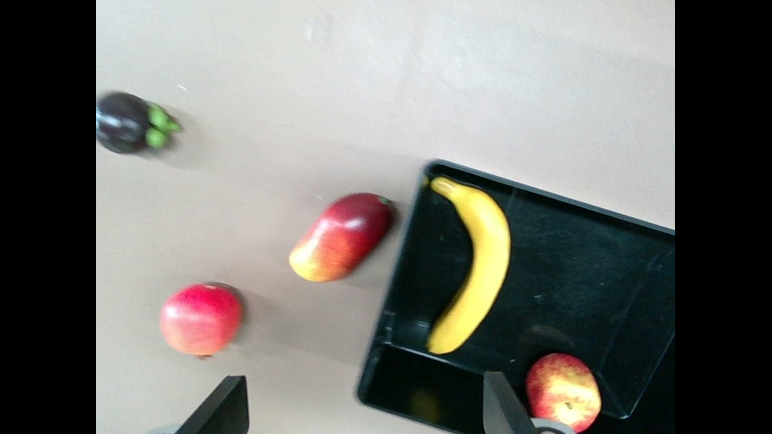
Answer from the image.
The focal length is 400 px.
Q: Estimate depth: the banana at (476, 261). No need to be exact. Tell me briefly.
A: 15 inches or so.
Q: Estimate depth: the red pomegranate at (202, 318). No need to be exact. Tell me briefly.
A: Around 17 inches.
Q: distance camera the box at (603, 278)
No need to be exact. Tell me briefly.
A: Depth: 16 inches.
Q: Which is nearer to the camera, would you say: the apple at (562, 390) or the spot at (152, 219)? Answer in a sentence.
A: The apple at (562, 390) is the nearer one.
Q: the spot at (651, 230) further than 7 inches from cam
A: Yes.
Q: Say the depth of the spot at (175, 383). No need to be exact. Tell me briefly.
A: Looks like 20 inches.
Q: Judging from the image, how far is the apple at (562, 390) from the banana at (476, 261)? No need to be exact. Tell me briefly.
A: Somewhere around 6 inches.
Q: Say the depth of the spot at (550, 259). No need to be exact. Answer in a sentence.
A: It's about 16 inches away.
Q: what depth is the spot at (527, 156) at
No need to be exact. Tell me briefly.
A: Roughly 16 inches from the viewpoint.
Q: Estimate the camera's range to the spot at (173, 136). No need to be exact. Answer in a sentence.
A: The camera is 18 inches from the spot at (173, 136).
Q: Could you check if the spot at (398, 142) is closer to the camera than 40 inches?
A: Yes.
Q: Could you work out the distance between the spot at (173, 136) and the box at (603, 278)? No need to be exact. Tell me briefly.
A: Just about 19 inches.
